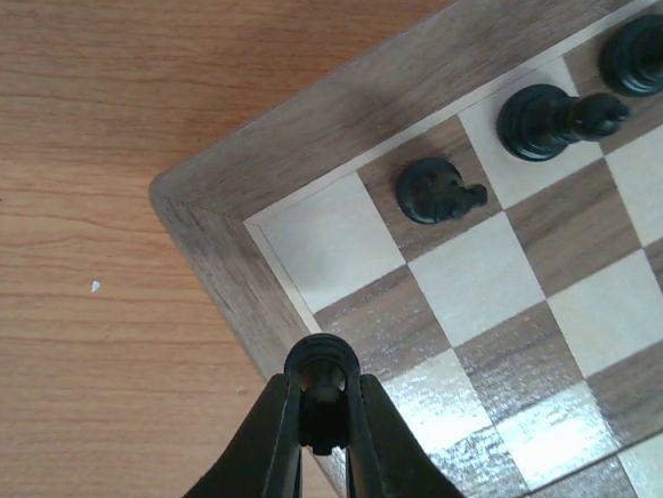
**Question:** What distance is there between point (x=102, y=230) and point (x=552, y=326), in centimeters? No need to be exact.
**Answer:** It's about 14cm.

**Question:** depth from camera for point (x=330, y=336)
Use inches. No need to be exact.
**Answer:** Maybe 4in.

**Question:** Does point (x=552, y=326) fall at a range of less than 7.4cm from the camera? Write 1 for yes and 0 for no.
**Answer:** 0

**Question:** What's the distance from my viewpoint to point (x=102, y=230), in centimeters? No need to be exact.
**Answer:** Close to 15cm.

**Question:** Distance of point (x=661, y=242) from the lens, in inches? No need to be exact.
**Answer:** About 5in from the camera.

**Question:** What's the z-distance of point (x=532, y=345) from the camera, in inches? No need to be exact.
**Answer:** Roughly 5in.

